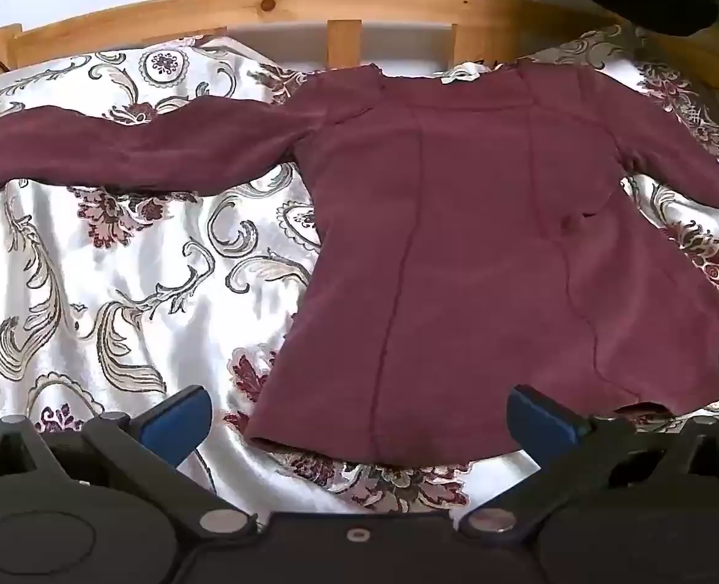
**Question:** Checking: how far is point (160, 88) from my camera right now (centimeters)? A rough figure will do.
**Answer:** 46 centimetres

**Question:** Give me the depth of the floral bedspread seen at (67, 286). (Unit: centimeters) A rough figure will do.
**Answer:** 28 centimetres

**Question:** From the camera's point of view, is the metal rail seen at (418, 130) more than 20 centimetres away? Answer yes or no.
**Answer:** I don't see any metal rail in this image.

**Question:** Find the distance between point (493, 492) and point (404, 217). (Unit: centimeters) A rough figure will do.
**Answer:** 24 centimetres

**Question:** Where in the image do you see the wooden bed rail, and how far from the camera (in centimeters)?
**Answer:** (244, 7), 52 centimetres

